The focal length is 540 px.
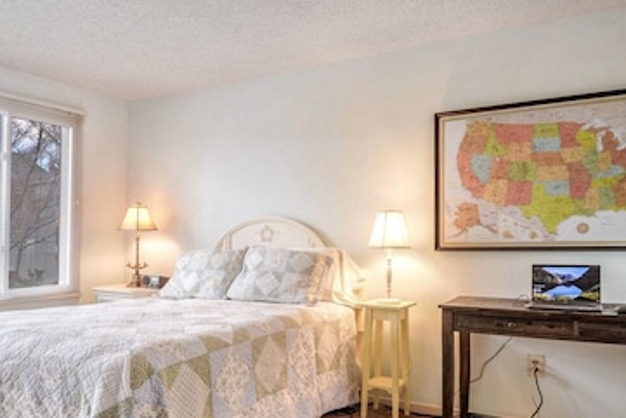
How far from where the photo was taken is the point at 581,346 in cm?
313

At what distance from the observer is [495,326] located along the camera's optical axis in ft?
9.23

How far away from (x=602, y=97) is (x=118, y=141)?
3791 millimetres

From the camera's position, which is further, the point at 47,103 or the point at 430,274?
the point at 47,103

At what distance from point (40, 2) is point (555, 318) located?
3.12 meters

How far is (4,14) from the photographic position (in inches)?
120

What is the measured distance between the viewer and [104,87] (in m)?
4.57

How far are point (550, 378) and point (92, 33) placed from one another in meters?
3.45

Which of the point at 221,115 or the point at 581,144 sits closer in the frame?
the point at 581,144

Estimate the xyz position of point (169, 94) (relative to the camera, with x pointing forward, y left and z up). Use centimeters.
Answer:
(476, 127, 100)

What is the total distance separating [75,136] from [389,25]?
9.00 feet

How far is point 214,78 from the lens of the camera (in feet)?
14.3

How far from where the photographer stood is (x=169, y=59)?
3.88 metres

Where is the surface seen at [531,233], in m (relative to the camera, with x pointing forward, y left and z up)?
(3.29, -1.28, -0.15)

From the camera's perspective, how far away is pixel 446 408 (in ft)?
9.33

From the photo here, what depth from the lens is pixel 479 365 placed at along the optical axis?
337 cm

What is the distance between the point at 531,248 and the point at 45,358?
2669mm

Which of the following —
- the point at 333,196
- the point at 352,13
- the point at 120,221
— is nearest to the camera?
the point at 352,13

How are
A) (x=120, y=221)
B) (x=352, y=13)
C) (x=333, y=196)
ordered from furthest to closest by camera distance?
(x=120, y=221), (x=333, y=196), (x=352, y=13)

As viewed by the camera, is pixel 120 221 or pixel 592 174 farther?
pixel 120 221

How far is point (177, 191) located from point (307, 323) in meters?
2.14

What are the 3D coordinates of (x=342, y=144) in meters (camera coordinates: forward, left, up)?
(3.93, -0.20, 0.45)

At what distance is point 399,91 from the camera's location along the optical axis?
377cm
